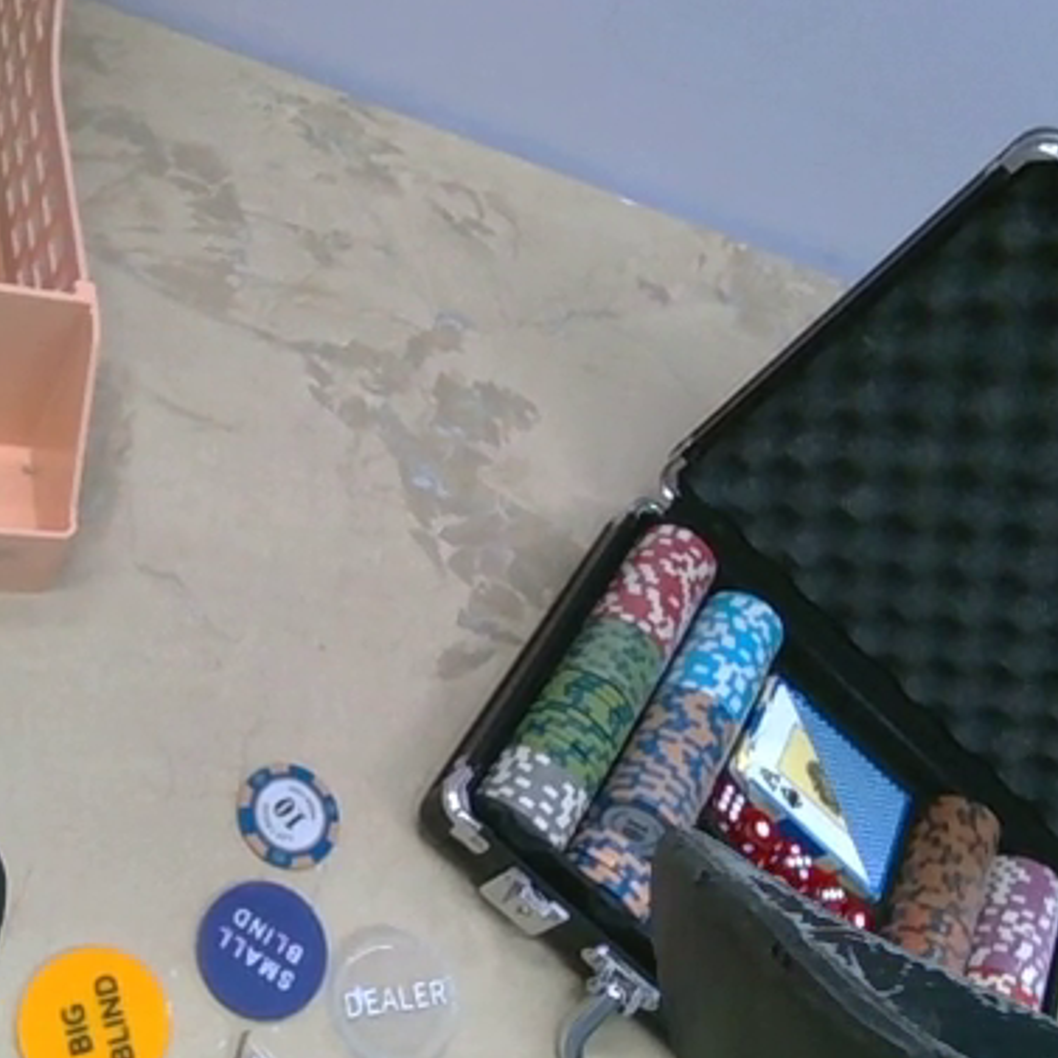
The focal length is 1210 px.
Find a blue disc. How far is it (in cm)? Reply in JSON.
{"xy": [262, 927], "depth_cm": 42.0}
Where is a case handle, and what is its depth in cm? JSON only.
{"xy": [624, 994], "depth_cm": 44.6}
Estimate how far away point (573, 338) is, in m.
0.640
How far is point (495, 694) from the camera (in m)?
0.497
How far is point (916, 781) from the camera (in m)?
0.570
